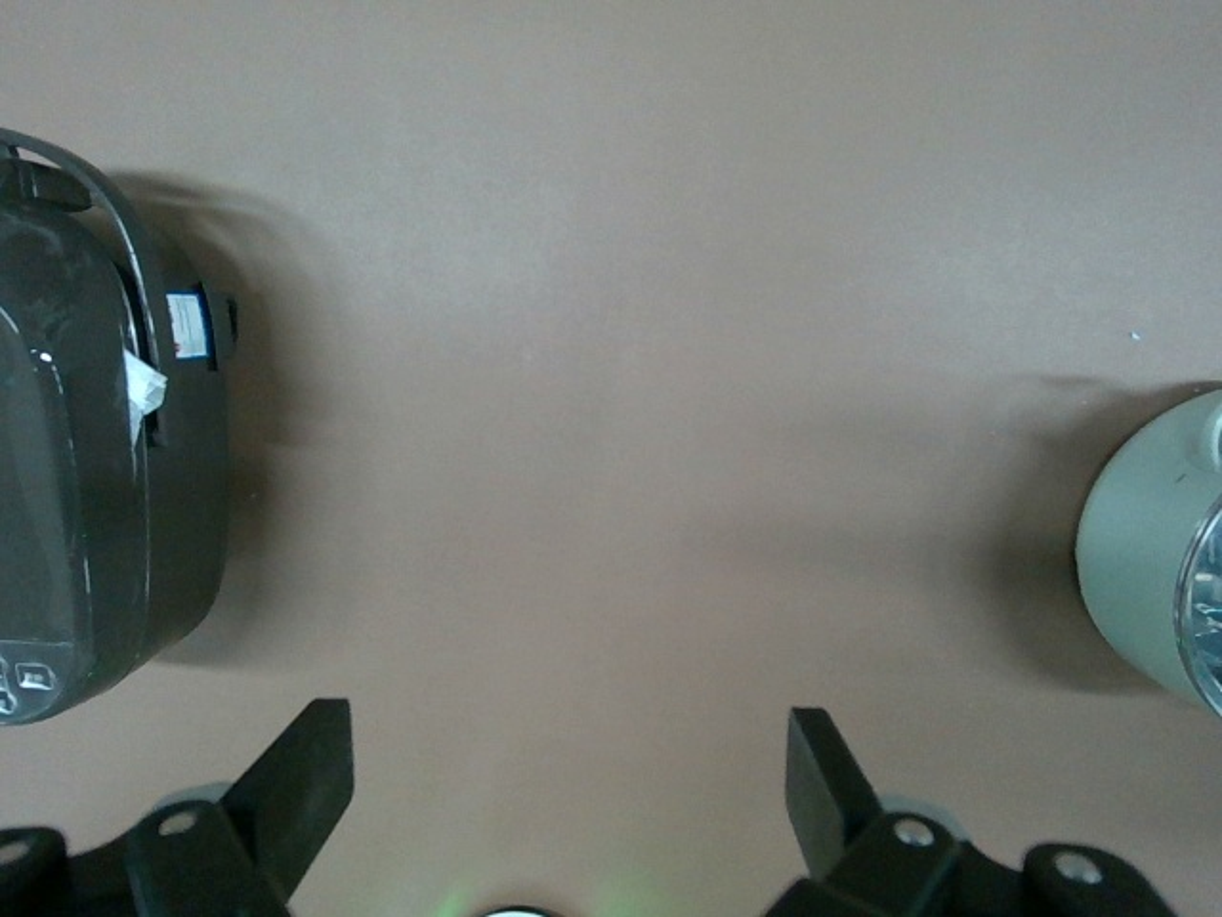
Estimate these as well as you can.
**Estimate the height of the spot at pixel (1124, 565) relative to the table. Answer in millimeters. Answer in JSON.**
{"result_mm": 80}

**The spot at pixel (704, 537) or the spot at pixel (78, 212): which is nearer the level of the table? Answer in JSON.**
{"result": "spot at pixel (704, 537)"}

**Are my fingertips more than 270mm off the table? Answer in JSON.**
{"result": true}

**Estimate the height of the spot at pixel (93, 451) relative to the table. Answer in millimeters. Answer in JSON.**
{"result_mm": 177}

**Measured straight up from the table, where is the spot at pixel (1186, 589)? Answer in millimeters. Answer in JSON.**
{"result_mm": 136}

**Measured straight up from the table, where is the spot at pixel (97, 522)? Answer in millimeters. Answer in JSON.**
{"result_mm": 178}

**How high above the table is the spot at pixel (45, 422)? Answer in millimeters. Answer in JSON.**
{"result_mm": 199}

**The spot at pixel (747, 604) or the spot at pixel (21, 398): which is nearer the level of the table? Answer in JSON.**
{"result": "spot at pixel (747, 604)"}

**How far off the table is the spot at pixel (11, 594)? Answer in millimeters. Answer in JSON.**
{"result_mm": 189}

